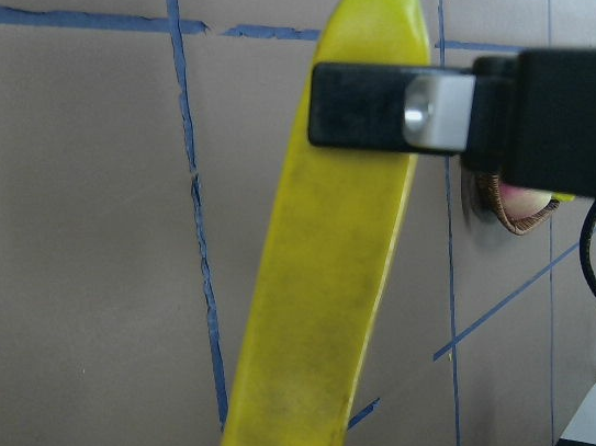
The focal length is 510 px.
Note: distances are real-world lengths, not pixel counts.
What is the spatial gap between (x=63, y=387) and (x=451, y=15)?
0.601m

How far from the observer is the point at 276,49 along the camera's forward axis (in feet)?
1.417

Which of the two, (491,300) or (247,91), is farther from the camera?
(491,300)

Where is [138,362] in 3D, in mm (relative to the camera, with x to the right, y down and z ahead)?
(-111, 97, 354)

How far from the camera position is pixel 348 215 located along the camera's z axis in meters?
0.144

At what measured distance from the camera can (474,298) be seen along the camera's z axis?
750 mm

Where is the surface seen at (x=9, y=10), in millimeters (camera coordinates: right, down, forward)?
(-162, -120, 279)

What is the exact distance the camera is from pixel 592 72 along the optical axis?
9.6cm

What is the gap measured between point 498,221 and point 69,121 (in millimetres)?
669

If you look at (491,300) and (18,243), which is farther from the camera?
(491,300)

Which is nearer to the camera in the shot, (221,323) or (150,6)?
(150,6)

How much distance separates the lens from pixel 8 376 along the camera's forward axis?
11.47 inches

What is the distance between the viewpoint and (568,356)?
1.118 metres

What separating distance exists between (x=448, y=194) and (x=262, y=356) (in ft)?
1.844

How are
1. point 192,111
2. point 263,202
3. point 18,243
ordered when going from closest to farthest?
1. point 18,243
2. point 192,111
3. point 263,202

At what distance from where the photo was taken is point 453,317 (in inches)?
27.86

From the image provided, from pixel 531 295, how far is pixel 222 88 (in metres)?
0.754

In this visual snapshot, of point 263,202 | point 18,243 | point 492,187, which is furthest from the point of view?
point 492,187

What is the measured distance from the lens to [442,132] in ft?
0.383

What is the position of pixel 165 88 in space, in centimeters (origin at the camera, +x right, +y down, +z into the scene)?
(-9.4, -9.5, 35.6)

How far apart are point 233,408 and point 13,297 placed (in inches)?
7.62

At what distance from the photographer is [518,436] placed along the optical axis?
0.925 metres

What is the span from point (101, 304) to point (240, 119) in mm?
177
